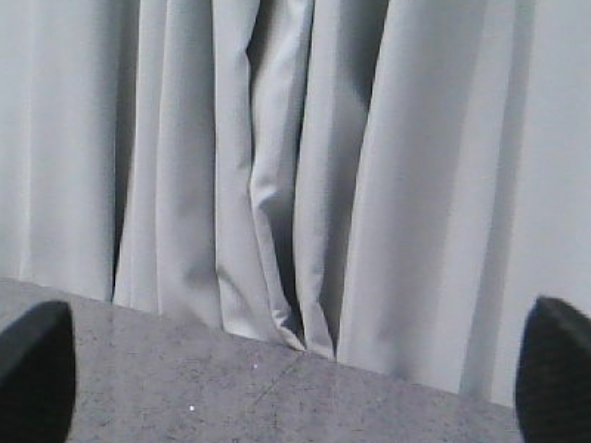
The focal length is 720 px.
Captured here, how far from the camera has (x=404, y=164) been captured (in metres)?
0.583

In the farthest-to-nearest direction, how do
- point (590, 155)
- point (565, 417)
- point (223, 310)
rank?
point (223, 310) → point (590, 155) → point (565, 417)

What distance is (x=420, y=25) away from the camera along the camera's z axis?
1.817ft

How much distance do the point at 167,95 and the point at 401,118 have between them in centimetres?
20.6

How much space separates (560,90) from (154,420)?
0.391 meters

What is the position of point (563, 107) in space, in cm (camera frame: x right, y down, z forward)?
(21.2, -9.0, 56.3)

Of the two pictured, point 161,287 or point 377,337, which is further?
point 161,287

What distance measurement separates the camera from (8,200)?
755mm

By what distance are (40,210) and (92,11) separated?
203mm

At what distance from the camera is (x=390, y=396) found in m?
0.583

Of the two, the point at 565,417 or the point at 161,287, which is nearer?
the point at 565,417

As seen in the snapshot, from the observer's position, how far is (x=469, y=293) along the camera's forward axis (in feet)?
1.989

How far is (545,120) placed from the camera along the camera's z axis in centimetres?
57.4

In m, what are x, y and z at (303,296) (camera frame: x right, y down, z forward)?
(0.007, 0.063, 0.626)

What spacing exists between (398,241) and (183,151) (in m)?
0.205

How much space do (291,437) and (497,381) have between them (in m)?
0.201

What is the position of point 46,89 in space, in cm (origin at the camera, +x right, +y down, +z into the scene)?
(-23.8, -12.6, 69.0)

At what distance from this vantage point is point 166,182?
64.8 centimetres

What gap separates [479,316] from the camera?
61.1 cm

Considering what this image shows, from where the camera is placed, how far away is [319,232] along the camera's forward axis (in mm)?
606

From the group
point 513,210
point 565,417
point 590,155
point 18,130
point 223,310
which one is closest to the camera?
point 565,417

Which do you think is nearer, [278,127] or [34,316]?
[34,316]

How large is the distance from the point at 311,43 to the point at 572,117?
0.706ft
